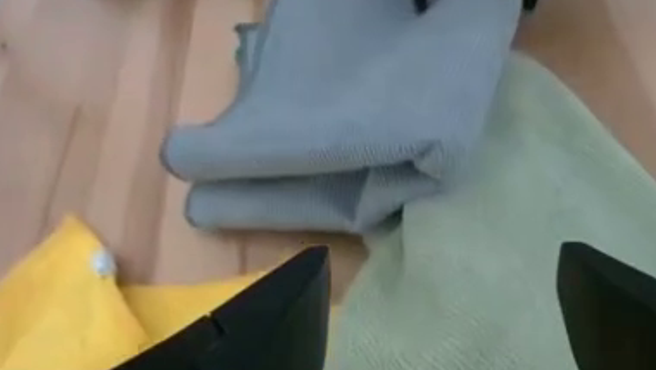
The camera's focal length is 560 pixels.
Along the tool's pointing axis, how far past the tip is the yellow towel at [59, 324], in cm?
9.8 cm
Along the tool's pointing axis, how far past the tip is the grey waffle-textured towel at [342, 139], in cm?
10.9 cm
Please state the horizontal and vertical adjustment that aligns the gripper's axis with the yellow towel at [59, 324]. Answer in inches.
5.8 in left, 3.4 in down
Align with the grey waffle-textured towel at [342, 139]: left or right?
left
